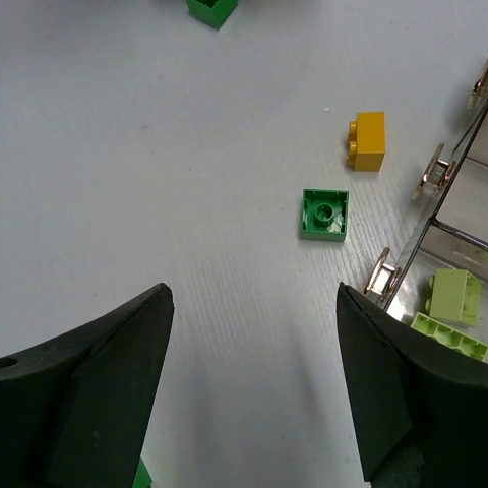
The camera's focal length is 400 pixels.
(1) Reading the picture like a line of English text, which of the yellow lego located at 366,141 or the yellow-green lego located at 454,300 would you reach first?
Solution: the yellow lego
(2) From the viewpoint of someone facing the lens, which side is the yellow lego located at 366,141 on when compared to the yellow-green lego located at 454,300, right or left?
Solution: right
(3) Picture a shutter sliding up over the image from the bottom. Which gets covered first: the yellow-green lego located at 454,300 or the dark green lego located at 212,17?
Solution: the yellow-green lego
